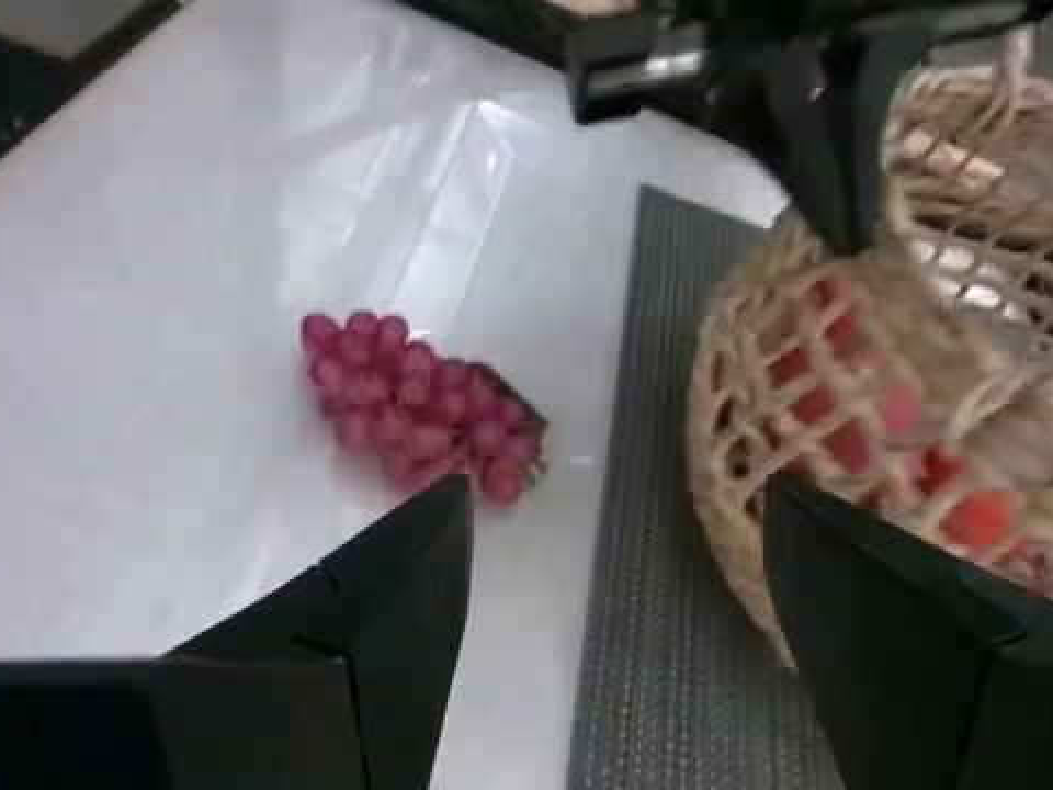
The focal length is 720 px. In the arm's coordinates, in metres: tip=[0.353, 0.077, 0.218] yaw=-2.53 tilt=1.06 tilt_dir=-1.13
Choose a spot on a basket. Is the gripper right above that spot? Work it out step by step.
Basket: pixel (1001, 376)
Going straight down, the gripper lands at: (425, 779)
Offset right in the image ≈ 0.138 m
Offset up in the image ≈ 0.085 m
Image right, in the arm's axes = (cos(yaw), sin(yaw)) = (cos(-2.53), sin(-2.53)) = (-0.819, -0.574)
Image up, in the arm's axes = (-sin(yaw), cos(yaw)) = (0.574, -0.819)
Move = offset right × image right + offset up × image up = 0.138 × (-0.819, -0.574) + 0.085 × (0.574, -0.819) = (-0.064, -0.149) m
Goal = tip + move = (0.353, 0.077) + (-0.064, -0.149) = (0.289, -0.072) m
Distance to move = √((-0.064)² + (-0.149)²) = 0.162 m
Lined up (within 0.02 m)? 0.162 ≥ 0.02, so no
